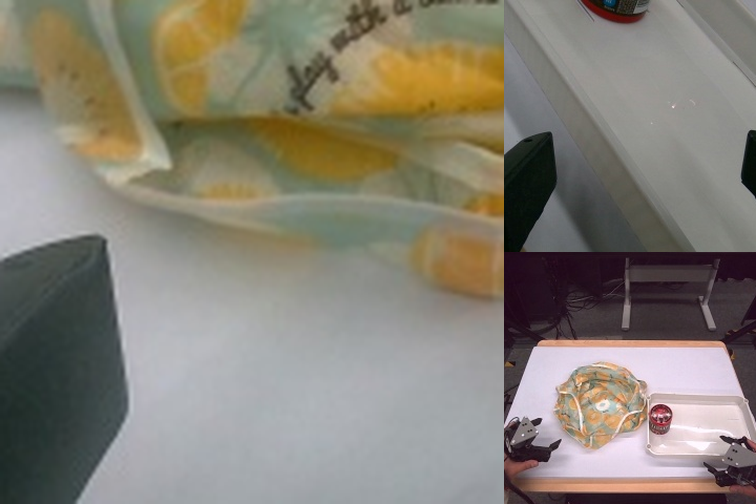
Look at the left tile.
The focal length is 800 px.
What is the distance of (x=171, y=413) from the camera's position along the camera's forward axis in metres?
0.15

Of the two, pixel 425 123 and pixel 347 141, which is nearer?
pixel 425 123

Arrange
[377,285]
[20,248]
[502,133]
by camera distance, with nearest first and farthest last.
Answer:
[502,133] < [377,285] < [20,248]

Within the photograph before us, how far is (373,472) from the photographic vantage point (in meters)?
0.13

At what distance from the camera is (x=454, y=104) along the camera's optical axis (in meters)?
0.13

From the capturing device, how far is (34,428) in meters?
0.08

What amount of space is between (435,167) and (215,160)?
2.11 inches

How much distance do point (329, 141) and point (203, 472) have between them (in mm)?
70

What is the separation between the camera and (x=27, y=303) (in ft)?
0.28

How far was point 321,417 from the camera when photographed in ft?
0.47

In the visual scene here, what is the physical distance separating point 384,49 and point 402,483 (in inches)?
2.90

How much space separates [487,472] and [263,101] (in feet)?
0.25

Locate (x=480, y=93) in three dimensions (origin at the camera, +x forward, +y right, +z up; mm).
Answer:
(133, 39, 27)

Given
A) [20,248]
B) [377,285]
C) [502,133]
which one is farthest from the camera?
[20,248]

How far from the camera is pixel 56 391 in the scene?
3.41 inches

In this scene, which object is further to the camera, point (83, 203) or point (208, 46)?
point (83, 203)

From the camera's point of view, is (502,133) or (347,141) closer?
(502,133)

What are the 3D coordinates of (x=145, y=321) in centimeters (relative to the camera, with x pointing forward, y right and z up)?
(16.9, -2.1, -1.4)

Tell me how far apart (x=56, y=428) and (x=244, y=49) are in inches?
3.24

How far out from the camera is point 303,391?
0.15m

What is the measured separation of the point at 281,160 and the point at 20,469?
0.10m

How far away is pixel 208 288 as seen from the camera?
169 mm

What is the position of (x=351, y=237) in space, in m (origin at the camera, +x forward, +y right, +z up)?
(0.150, 0.019, 0.003)
